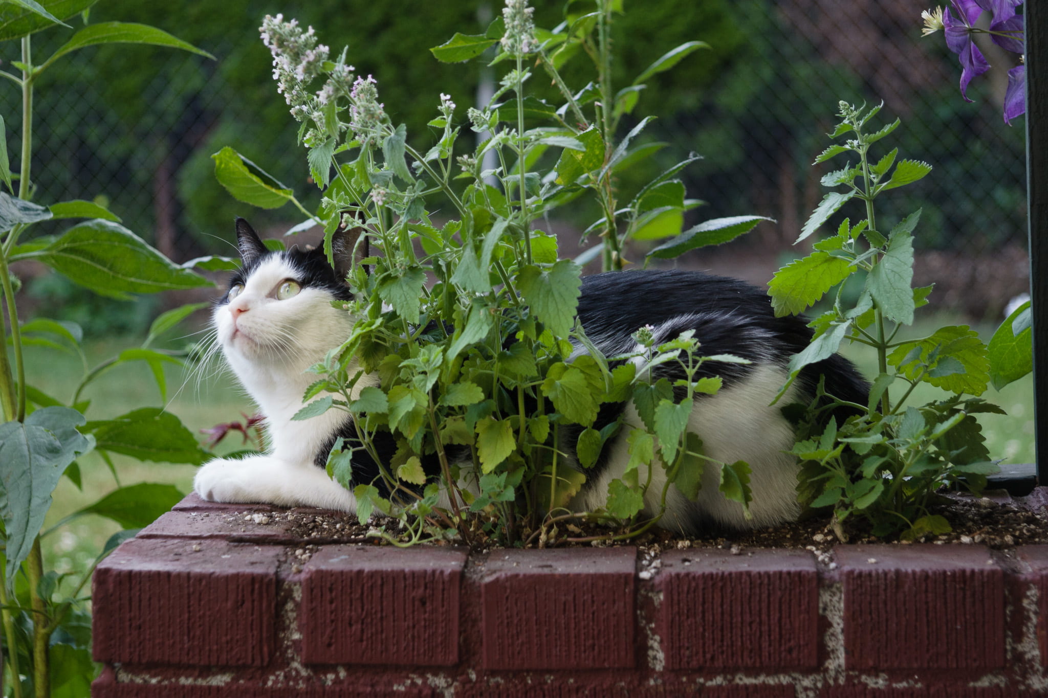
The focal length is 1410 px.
Q1. Quick one: is the large green leaf near (112, 262) under 2 cm wide?
A1. No.

Q2. How long would the catnip plant near (945, 359) be if I held it up to a ruler?
A2. The estimated length of the catnip plant near (945, 359) is 23.5 cm.

Q3. If you measured from the camera, would the black and white cat near (608, 314) or the brick near (187, 604) be closer?
A3. Of the black and white cat near (608, 314) and the brick near (187, 604), nearest the camera position is the brick.

Q4. Tell me which of the large green leaf near (112, 262) and the catnip plant near (945, 359) sits nearer to the lens.
A4. When the large green leaf near (112, 262) and the catnip plant near (945, 359) are compared by distance to the camera, the closer is the catnip plant.

